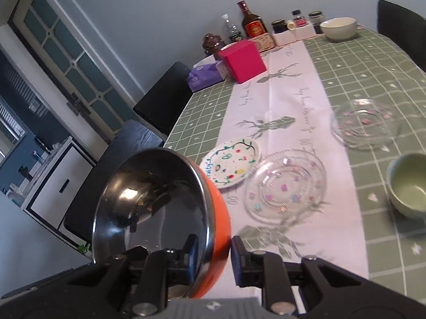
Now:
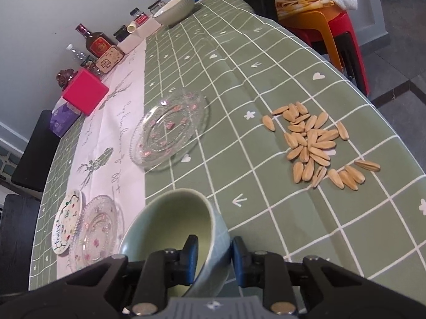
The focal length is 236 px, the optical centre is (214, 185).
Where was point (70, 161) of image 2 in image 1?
[220, 114]
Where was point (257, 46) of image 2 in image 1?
[425, 94]
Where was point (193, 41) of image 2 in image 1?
[367, 65]
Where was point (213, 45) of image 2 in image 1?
[389, 76]
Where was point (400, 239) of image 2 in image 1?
out of view
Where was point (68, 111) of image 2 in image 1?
[214, 72]
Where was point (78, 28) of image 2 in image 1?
[240, 3]
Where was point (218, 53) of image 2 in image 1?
[395, 84]
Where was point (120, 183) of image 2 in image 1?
[314, 147]
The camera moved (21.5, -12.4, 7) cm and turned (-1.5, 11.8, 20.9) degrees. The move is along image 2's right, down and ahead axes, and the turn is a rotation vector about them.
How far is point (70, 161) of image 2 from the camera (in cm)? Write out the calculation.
Same point in image 1: (220, 114)
Lens distortion: too large to triangulate
Depth ≈ 57.7 cm
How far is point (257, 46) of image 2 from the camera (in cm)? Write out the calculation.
Same point in image 1: (425, 94)
Lens distortion: too large to triangulate
Depth ≈ 32.7 cm
